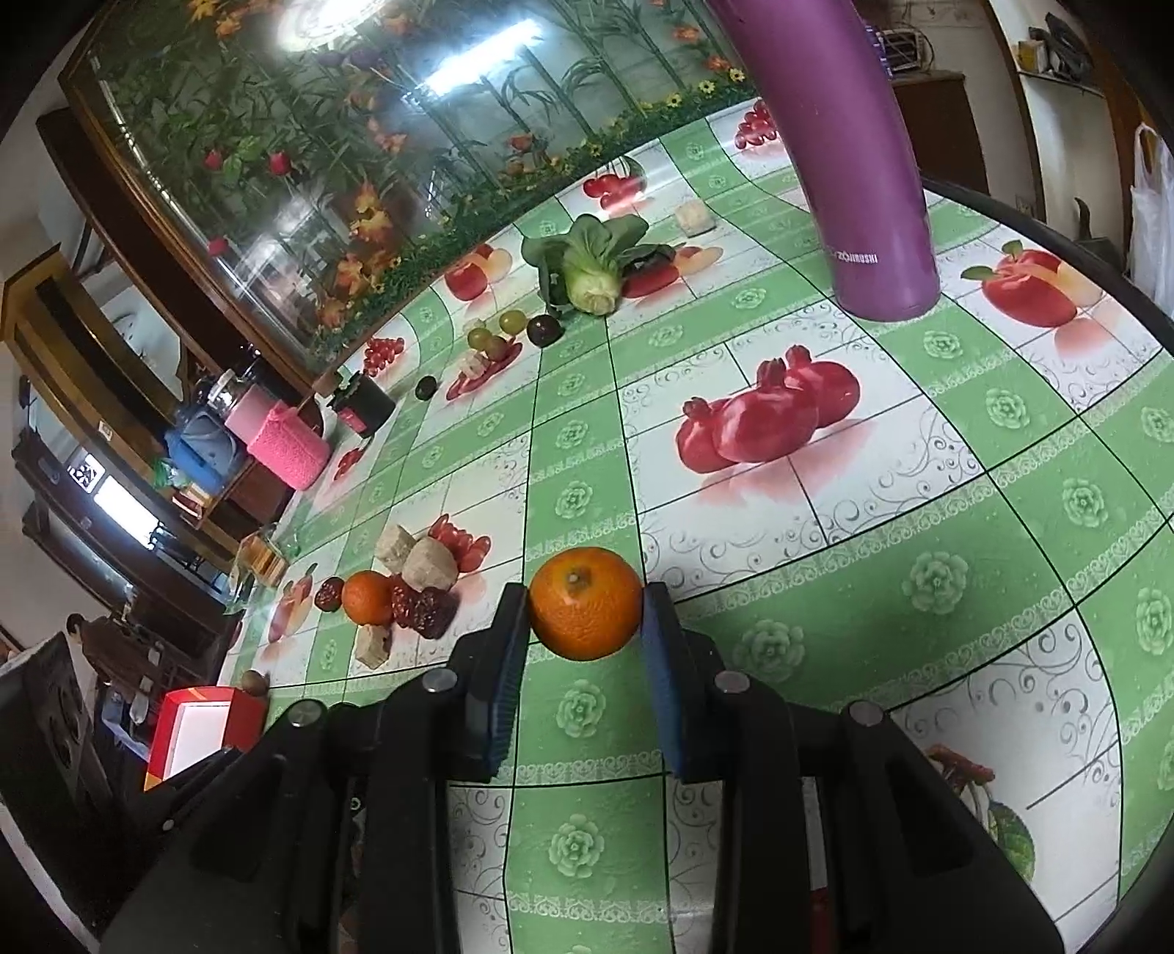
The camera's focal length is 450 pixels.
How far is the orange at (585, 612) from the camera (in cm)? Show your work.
Real size ~ 3.0 cm
Edges: (585, 547), (585, 660)
Size in the image = 660 - 547 = 113 px
Depth = focal length * real size / size in the image = 450 * 3.0 / 113 = 11.9 cm
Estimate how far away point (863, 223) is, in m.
0.145
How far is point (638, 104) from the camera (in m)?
0.900
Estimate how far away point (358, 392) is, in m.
0.446
